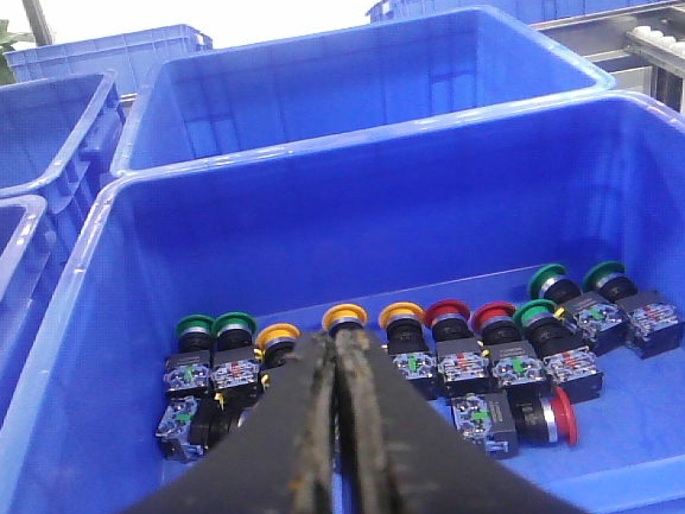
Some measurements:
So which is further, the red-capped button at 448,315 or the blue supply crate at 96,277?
The red-capped button is deeper.
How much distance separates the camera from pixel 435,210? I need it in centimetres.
Approximately 49.9 cm.
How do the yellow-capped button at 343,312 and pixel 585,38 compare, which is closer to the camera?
The nearer one is the yellow-capped button at 343,312.
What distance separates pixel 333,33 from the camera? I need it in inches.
27.9 in, roughly.
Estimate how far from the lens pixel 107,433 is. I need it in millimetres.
Pixel 107,433 sits about 338 mm away.
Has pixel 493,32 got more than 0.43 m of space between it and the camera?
Yes
